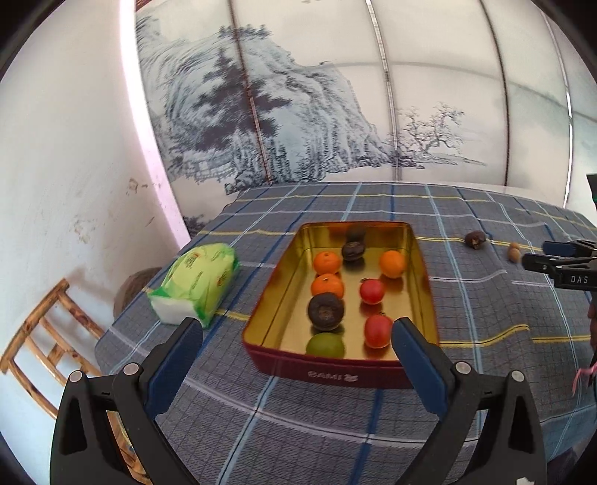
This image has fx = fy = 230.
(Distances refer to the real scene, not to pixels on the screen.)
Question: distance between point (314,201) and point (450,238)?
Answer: about 35.6 cm

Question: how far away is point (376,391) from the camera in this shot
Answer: about 17.4 cm

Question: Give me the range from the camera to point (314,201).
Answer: about 59.6 cm

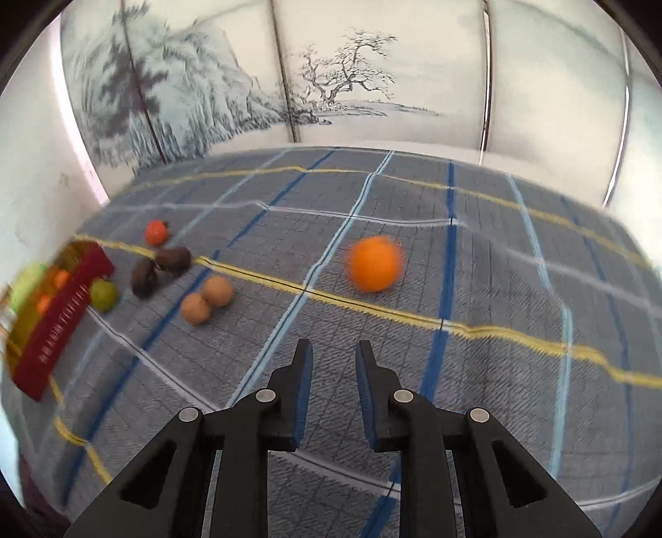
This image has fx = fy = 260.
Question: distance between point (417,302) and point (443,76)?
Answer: about 55.3 cm

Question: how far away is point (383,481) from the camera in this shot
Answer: about 9.8 cm

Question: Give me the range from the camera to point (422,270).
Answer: about 19.5 cm

